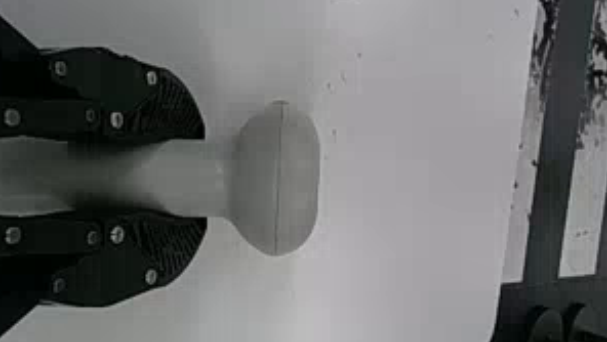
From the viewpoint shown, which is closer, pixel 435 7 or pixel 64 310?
pixel 64 310

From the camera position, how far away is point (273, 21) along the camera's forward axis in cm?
25.9

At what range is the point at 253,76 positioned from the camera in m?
0.255

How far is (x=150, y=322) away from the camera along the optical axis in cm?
23.9

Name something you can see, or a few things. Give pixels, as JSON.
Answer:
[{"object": "scanner", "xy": [279, 179]}]

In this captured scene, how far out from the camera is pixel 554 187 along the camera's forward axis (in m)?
1.891

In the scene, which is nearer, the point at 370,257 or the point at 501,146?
the point at 370,257

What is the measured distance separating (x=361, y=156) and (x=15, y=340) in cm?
21.0

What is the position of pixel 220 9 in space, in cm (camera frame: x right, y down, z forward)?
(-4.4, -8.6, 24.2)

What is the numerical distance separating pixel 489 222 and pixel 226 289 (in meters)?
0.246

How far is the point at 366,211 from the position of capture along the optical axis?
0.309m

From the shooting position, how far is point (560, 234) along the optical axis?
1.957 meters

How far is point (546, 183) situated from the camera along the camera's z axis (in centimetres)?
185.0

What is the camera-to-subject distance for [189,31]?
0.235 meters

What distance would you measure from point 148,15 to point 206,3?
0.100 ft

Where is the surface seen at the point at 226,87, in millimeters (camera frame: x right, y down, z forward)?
(-41, -46, 248)

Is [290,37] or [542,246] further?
[542,246]

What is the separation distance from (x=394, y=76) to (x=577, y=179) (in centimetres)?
210.5
